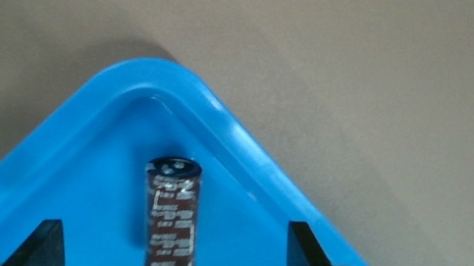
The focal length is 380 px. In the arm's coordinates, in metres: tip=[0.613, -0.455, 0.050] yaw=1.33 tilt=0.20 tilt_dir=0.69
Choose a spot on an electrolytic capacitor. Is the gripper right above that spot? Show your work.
Electrolytic capacitor: pixel (173, 178)
Going straight down, the gripper lands at: (170, 213)
Error right in the picture ≈ 0.003 m
Error up in the picture ≈ 0.018 m
Picture right, in the arm's axes = (cos(yaw), sin(yaw)) = (cos(1.33), sin(1.33)) = (0.238, 0.971)
Picture up, in the arm's axes = (-sin(yaw), cos(yaw)) = (-0.971, 0.238)
Move = error right · picture right + error up · picture up = 0.003 · (0.238, 0.971) + 0.018 · (-0.971, 0.238) = (-0.017, 0.007) m
New position = tip + move = (0.613, -0.455) + (-0.017, 0.007) = (0.596, -0.448) m
Distance to move = √((-0.017)² + 0.007²) = 0.018 m
Lined up (within 0.02 m)? 0.018 < 0.02, so yes
